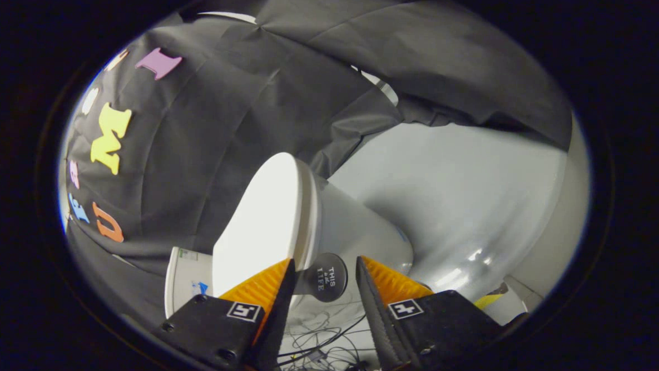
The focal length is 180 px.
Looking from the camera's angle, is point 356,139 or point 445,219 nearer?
point 445,219

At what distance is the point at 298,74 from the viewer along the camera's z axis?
70.0cm

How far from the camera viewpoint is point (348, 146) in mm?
1008

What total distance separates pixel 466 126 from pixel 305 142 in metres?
0.81

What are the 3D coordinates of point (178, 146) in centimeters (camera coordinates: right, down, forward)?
(-73.2, -22.4, 61.6)

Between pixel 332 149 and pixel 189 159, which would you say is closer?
pixel 189 159

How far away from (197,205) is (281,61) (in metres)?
0.98

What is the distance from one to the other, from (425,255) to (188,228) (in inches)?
47.84

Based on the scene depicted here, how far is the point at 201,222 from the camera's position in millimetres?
854

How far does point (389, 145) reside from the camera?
2.686 feet

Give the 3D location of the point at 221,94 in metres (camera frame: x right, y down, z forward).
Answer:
(-0.505, -0.498, 0.619)

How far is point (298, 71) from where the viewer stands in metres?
0.69

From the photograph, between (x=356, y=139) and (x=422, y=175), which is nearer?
(x=422, y=175)

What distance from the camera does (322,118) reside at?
910mm

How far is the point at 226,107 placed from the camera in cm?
66.9

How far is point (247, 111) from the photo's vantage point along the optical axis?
0.74 meters

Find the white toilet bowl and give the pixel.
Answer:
(360, 231)

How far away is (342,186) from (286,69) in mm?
764
